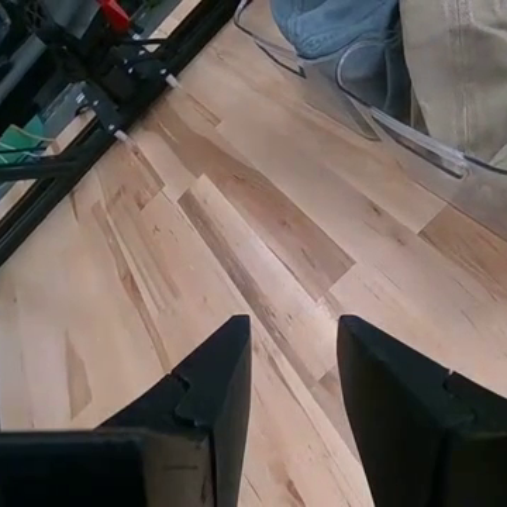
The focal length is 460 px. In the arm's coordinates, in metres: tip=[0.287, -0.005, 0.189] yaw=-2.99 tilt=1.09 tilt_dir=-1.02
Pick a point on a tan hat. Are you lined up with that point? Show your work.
Tan hat: pixel (503, 85)
Where the gripper would land if lowered straight down: (501, 463)
Gap right in the picture ≈ 0.070 m
Gap up in the picture ≈ 0.205 m
Picture right, in the arm's axes = (cos(yaw), sin(yaw)) = (cos(-2.99), sin(-2.99)) = (-0.989, -0.151)
Picture up, in the arm's axes = (-sin(yaw), cos(yaw)) = (0.151, -0.989)
Move = gap right * picture right + gap up * picture up = 0.070 * (-0.989, -0.151) + 0.205 * (0.151, -0.989) = (-0.038, -0.213) m
Target = tip + move = (0.287, -0.005) + (-0.038, -0.213) = (0.249, -0.218) m
Distance to move = sqrt((-0.038)^2 + (-0.213)^2) = 0.216 m
Lined up (within 0.02 m)? 0.216 >= 0.02, so no
